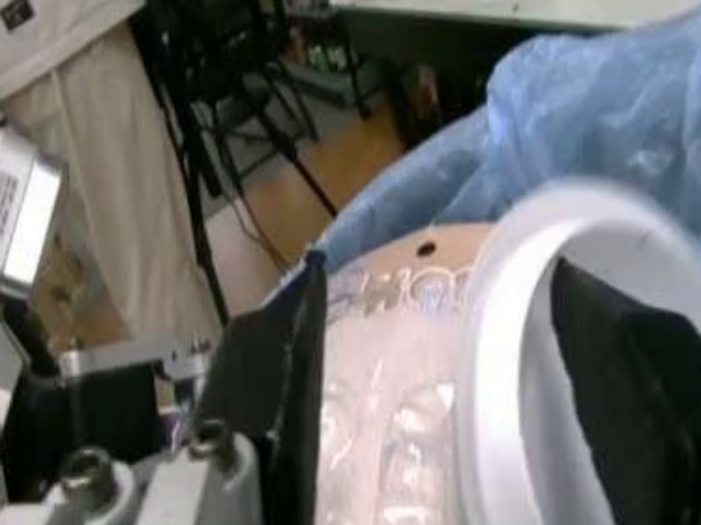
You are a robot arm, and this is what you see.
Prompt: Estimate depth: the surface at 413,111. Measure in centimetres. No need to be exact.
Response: 229 cm

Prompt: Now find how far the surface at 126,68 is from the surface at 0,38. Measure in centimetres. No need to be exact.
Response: 20 cm

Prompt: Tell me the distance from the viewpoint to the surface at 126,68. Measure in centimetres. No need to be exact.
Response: 117 cm

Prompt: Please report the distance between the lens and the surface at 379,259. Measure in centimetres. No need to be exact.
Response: 23 cm

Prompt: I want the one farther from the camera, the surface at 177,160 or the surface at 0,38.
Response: the surface at 177,160

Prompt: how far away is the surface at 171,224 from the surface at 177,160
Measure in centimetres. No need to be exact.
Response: 11 cm

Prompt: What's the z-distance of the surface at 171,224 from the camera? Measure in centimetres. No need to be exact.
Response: 125 cm

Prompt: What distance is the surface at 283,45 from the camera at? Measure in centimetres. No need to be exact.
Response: 328 cm

